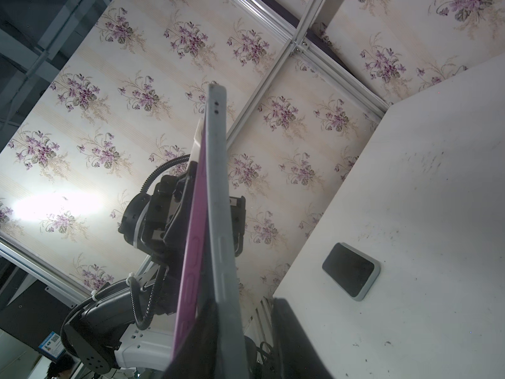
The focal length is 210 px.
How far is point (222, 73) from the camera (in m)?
0.73
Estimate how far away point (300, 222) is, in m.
0.75
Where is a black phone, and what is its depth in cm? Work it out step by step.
Location: (354, 270)
Endpoints: (340, 285), (361, 252)
Apparent size = √((361 − 340)² + (285 − 252)²) = 39 px
Physical size ≈ 7.6 cm
Distance from the camera = focal length × physical size / apparent size = 210 × 7.6 / 39 = 40.9 cm
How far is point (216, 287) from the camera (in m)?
0.08
